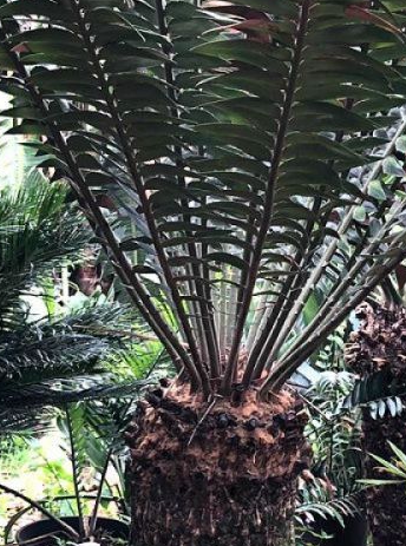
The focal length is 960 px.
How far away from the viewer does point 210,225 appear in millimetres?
2422

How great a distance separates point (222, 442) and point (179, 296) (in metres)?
0.34

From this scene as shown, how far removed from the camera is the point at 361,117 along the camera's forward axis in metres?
1.83

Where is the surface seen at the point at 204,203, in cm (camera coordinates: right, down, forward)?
(0, -15, 206)

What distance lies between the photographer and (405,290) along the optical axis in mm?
3028

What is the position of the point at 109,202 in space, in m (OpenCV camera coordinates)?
(-0.24, -0.18, 2.49)

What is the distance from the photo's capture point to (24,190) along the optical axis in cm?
301

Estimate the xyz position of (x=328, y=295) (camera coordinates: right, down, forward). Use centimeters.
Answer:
(32, 6, 243)

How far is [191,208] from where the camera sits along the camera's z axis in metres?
2.07

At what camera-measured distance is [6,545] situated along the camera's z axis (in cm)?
311

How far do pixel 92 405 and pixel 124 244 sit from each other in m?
1.09

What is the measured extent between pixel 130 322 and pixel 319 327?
45.0 inches

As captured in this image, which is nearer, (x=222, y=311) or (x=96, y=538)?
(x=222, y=311)

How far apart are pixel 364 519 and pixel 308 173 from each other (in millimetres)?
2198

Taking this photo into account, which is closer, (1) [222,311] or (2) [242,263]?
(2) [242,263]

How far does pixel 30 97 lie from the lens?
2018 millimetres

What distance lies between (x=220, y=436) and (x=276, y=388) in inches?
10.0

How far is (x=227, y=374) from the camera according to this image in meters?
2.21

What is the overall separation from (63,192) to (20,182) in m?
0.64

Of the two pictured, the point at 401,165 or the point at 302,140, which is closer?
the point at 302,140

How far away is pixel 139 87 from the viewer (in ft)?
6.11

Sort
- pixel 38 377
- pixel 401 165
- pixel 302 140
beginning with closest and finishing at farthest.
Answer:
pixel 302 140, pixel 401 165, pixel 38 377

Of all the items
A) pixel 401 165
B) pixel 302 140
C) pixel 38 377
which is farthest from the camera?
pixel 38 377
